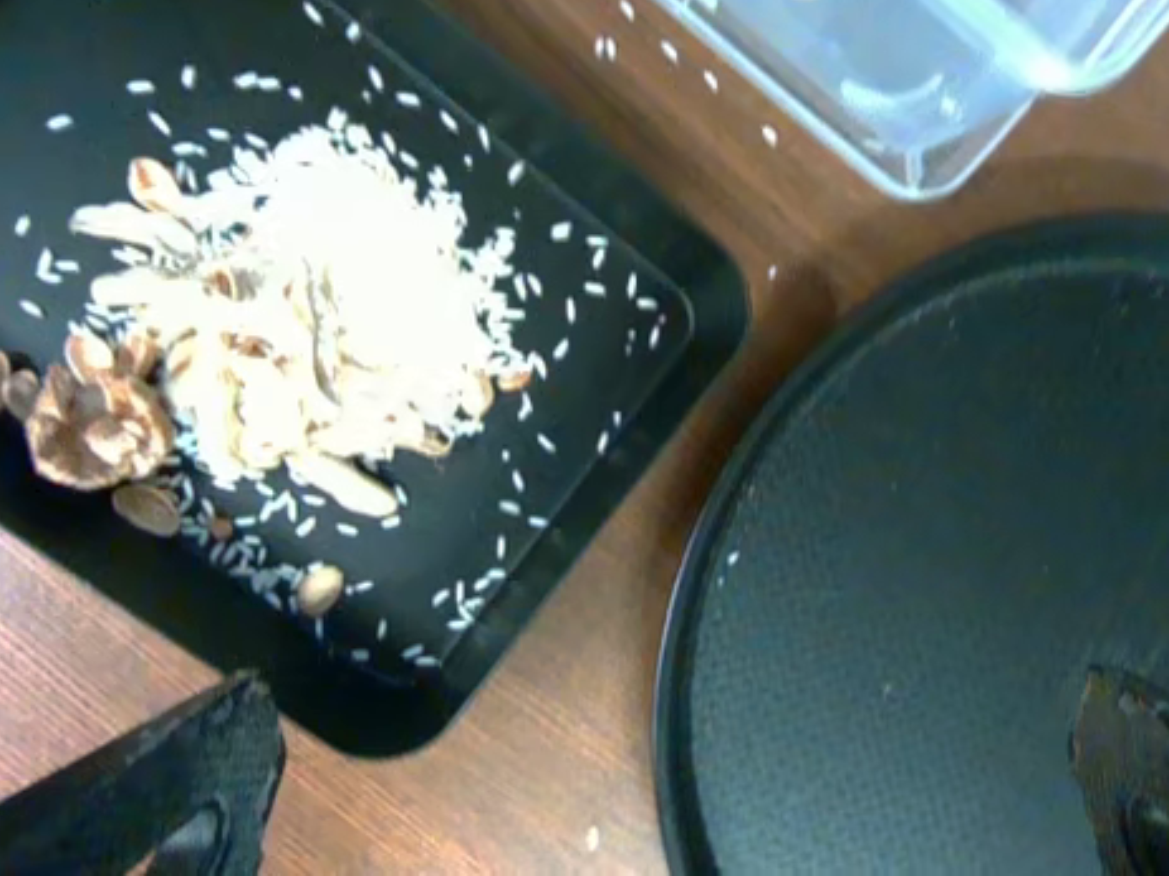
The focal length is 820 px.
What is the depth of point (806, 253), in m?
0.30
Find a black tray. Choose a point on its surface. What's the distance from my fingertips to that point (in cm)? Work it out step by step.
Where the fingertips would meet: at (676, 714), depth ≈ 9.5 cm
Black tray: at (6, 59), depth ≈ 25.3 cm
Forward = object depth − fingertip depth = 25.3 − 9.5 = 15.8 cm
Right of the fingertips ≈ -21.0 cm
Down from the fingertips ≈ -14.7 cm
Total distance = √(forward² + right² + down²) = √(15.8² + (-21.0)² + (-14.7)²) = 30.1 cm
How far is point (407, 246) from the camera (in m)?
0.27
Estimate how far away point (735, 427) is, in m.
0.30
